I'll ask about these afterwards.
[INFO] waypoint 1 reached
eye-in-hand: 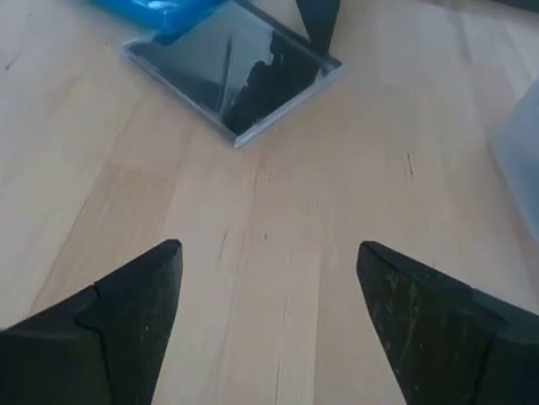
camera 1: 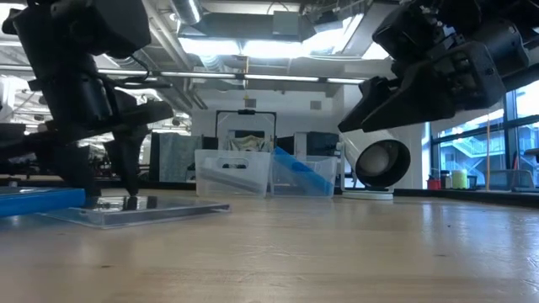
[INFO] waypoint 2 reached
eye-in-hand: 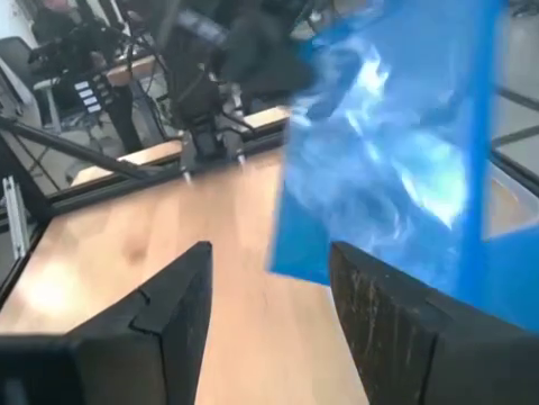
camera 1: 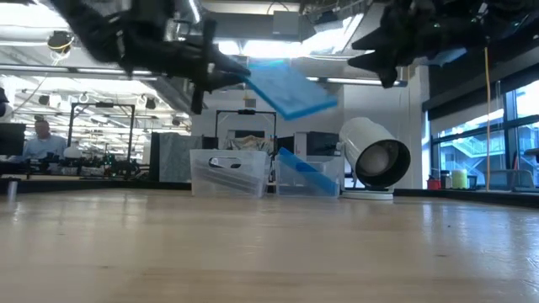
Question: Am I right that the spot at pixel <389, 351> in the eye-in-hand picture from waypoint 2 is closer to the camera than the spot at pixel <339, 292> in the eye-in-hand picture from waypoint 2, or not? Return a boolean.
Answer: true

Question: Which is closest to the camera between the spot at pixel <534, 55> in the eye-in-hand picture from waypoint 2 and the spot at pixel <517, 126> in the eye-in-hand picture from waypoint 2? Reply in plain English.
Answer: Looks like the spot at pixel <517, 126> in the eye-in-hand picture from waypoint 2.

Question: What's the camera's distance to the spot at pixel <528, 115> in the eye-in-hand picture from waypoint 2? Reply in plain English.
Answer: I'd say 218.3 cm.

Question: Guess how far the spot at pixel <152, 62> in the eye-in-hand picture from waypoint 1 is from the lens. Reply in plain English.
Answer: I'd say 27.3 cm.

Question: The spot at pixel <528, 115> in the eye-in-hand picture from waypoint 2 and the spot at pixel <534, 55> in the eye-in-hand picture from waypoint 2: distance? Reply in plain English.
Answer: Around 90.2 cm.

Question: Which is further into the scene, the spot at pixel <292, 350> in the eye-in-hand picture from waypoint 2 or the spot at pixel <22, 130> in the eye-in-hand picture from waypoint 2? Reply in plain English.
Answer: The farther one is the spot at pixel <22, 130> in the eye-in-hand picture from waypoint 2.

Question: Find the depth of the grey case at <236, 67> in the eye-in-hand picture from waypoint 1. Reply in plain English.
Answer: The camera is 29.4 cm from the grey case at <236, 67> in the eye-in-hand picture from waypoint 1.

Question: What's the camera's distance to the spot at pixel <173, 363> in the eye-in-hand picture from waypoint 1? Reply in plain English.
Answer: It's about 16.4 cm away.

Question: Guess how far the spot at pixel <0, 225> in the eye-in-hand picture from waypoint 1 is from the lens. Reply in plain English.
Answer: Depth: 17.7 cm.

